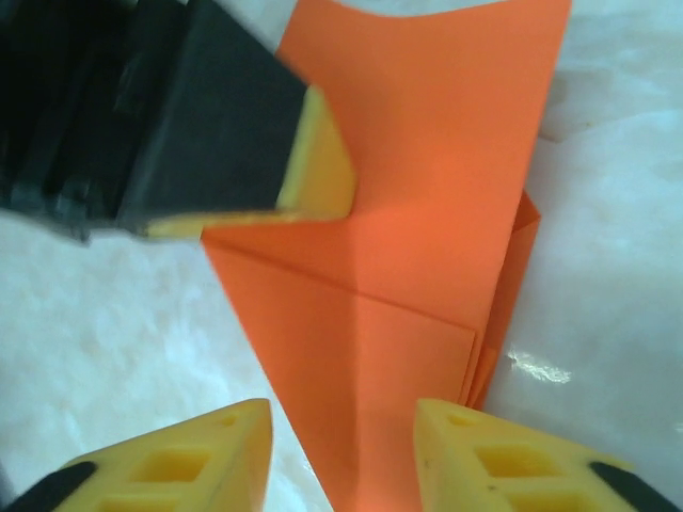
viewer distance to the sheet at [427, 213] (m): 0.128
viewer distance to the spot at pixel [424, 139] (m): 0.131
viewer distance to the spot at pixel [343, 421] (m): 0.129
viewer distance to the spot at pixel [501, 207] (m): 0.122
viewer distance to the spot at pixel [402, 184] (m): 0.131
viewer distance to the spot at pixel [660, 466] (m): 0.109
